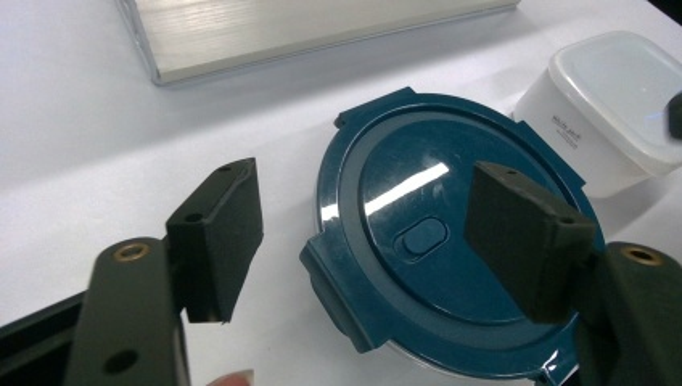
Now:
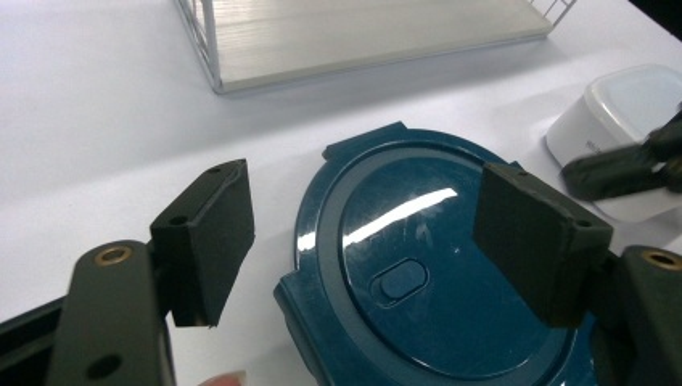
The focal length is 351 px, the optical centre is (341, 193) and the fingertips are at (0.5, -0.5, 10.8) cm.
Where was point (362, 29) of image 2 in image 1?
[316, 7]
